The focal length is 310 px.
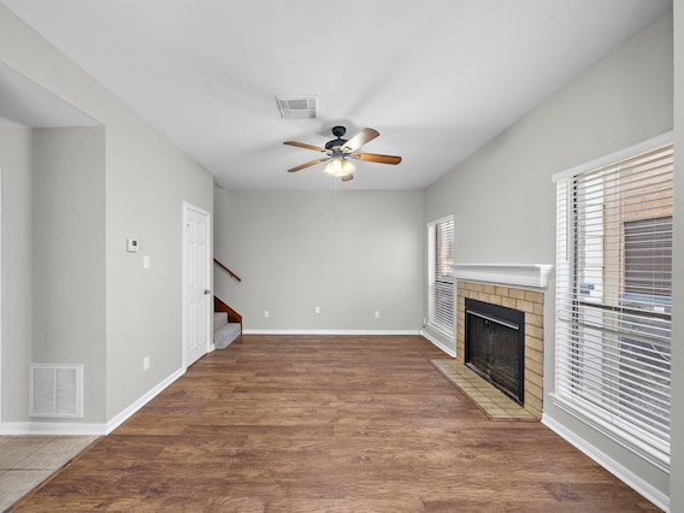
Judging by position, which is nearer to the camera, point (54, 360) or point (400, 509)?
point (400, 509)

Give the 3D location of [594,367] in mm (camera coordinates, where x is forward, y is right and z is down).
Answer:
(2237, 1720, 764)

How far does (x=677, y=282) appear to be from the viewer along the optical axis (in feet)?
3.45

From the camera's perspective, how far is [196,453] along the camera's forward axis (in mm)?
2141

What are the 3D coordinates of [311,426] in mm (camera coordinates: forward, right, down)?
(2507, -254, 1363)

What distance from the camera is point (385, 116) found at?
111 inches

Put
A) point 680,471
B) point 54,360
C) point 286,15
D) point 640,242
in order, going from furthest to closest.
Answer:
1. point 54,360
2. point 640,242
3. point 286,15
4. point 680,471

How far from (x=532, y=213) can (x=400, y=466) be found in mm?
2252

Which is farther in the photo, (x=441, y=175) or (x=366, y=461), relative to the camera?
(x=441, y=175)

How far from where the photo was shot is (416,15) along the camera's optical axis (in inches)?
65.3

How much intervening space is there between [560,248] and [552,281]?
26 cm

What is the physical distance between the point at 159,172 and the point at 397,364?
3.52m

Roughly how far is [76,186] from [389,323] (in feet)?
15.8

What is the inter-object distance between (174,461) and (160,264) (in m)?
1.84

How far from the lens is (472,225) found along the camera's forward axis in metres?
3.93

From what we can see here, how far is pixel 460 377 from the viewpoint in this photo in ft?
11.8

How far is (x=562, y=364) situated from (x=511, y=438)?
0.68m

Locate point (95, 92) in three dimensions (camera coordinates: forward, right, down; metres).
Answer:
(2.18, -1.78, -1.18)

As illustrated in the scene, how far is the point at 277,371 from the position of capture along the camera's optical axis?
12.2ft

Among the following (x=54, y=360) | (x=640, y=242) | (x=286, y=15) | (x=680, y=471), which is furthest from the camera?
(x=54, y=360)

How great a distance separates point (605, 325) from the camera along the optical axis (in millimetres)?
2143

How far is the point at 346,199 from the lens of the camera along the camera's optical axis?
18.6ft
